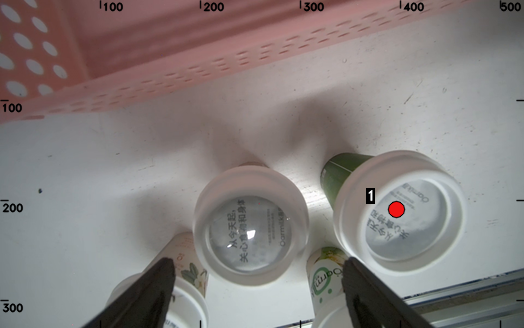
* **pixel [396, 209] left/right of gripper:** Right.
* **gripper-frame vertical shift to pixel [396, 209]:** Up by 0.6 in.
